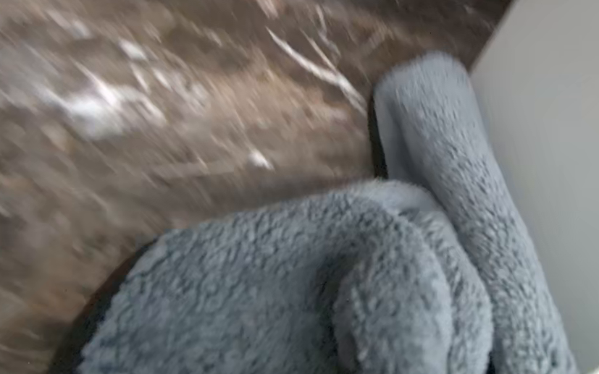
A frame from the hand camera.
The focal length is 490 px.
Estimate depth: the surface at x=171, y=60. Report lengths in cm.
Approximately 24 cm

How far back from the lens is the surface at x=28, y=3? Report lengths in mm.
Approximately 242 mm

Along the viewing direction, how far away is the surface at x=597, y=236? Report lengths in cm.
Approximately 14 cm

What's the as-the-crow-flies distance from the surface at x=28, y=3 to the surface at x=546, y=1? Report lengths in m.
Approximately 0.22 m

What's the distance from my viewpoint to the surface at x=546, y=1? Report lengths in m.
Approximately 0.18 m

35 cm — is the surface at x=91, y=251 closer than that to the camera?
Yes

